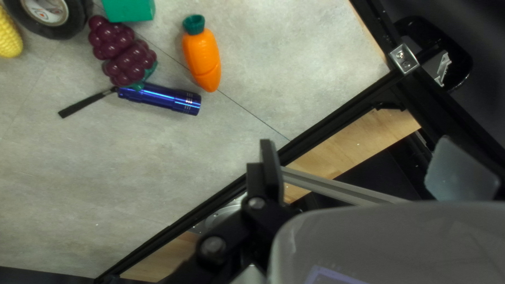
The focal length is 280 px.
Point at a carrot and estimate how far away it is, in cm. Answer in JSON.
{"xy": [200, 49], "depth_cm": 26.6}
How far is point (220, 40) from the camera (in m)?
0.294
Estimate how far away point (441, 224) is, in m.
0.075
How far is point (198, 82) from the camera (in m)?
0.298
